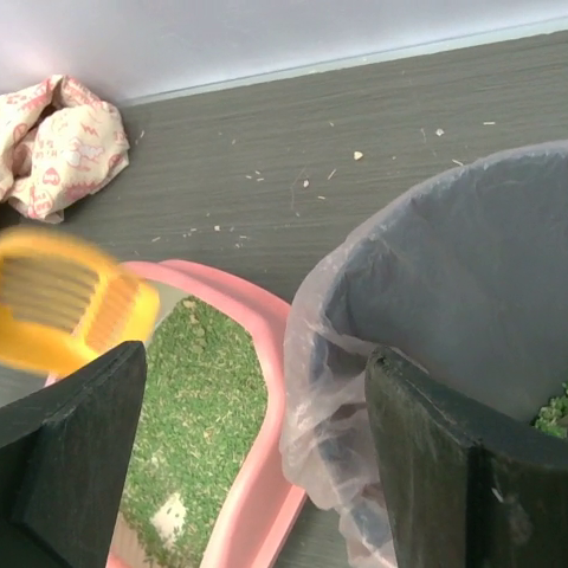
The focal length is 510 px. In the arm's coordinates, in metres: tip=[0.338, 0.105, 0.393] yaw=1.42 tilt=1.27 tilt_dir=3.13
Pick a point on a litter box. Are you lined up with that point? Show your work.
Litter box: at (263, 503)
Going straight down, the gripper lands at: (427, 442)
Error right in the image ~ -0.113 m
Error up in the image ~ -0.050 m
Image right, in the arm's axes = (cos(yaw), sin(yaw)) = (cos(1.42), sin(1.42)) = (0.150, 0.989)
Image up, in the arm's axes = (-sin(yaw), cos(yaw)) = (-0.989, 0.150)
Move = error right * image right + error up * image up = -0.113 * (0.150, 0.989) + (-0.050) * (-0.989, 0.150) = (0.033, -0.119) m
Goal = tip + move = (0.338, 0.105) + (0.033, -0.119) = (0.371, -0.014) m
Distance to move = sqrt(0.033**2 + (-0.119)**2) = 0.123 m
Lined up (within 0.02 m)? 0.123 >= 0.02, so no
